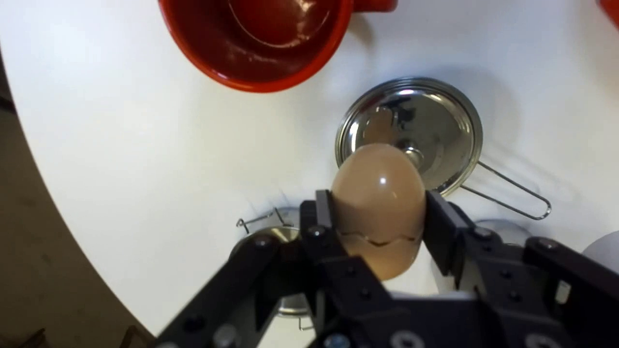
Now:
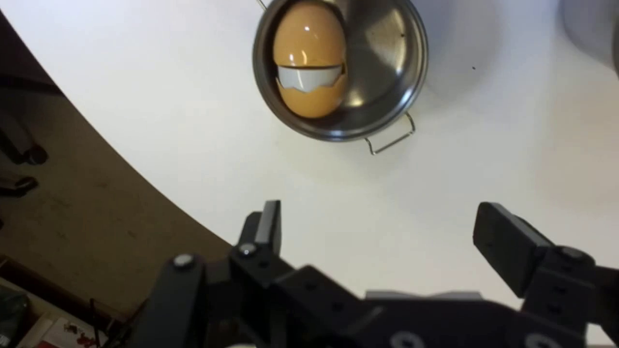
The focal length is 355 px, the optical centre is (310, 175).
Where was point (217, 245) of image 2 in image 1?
hidden
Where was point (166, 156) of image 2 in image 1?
[132, 276]
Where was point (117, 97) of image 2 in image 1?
[106, 230]
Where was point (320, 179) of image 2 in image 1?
hidden
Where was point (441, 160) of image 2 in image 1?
hidden
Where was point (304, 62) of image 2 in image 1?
hidden
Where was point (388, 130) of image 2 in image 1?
hidden
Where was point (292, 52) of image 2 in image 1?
hidden
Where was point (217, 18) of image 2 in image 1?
[207, 206]
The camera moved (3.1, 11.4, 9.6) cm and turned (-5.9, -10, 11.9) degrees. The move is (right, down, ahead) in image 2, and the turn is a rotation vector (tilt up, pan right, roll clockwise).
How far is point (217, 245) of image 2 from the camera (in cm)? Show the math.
In image 1: hidden, so can't triangulate
Estimated depth ≈ 157.8 cm
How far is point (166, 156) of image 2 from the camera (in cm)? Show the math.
In image 1: (132, 276)
Lens distortion: small
Corrected for the turn = (132, 276) rotated by (5.9, 10, -11.9) degrees = (225, 258)
Shift in y = 258 - 156 = 102 px
Pixels from centre = 258 - 175 = 83 px
Depth = (focal length × move down - pixels from centre × move ahead) / shift = (355 × 11.4 - 83 × 9.6) / 102 = (4047 - 796.8) / 102 = 3250.2 / 102 = 31.9 cm
